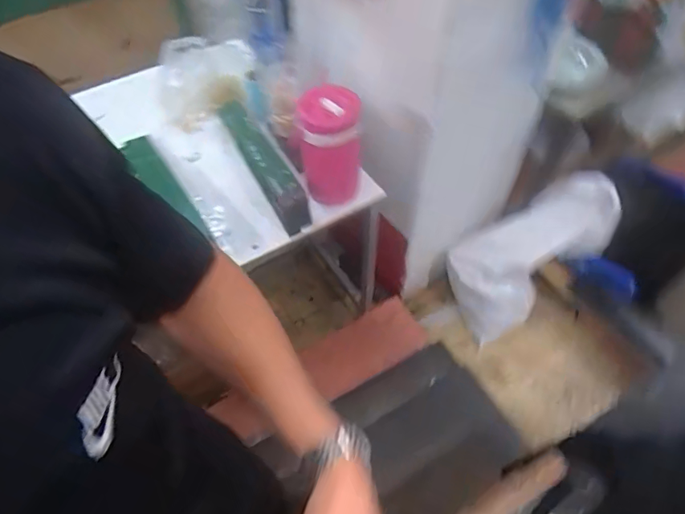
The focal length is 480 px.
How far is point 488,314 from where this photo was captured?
1646 mm

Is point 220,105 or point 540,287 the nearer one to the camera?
point 220,105

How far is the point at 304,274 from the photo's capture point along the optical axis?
1.91 meters

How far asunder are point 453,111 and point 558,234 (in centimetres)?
51.8

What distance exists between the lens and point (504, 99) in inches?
52.56

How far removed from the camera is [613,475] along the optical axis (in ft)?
1.79

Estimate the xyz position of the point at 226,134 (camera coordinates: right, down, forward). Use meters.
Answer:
(-0.325, -0.342, 1.339)

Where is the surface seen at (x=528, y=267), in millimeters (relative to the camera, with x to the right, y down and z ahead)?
(597, 32, 1543)

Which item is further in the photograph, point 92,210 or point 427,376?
point 427,376

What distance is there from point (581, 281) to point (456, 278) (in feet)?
1.31

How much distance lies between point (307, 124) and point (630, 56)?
3.691ft

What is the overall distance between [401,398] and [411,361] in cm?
13.1

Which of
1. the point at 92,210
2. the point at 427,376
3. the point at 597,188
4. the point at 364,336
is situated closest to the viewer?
the point at 92,210

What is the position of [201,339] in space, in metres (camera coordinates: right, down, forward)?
(-0.130, 0.076, 0.444)

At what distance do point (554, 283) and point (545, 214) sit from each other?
265 millimetres

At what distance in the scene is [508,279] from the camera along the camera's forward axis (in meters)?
1.58

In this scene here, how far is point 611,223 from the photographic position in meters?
1.47

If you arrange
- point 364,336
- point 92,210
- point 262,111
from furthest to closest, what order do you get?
point 364,336 > point 262,111 > point 92,210

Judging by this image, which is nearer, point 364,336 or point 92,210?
point 92,210

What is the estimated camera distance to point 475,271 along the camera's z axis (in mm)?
1638

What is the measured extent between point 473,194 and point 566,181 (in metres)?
0.29

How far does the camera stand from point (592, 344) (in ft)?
5.38

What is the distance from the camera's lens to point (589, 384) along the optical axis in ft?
5.49
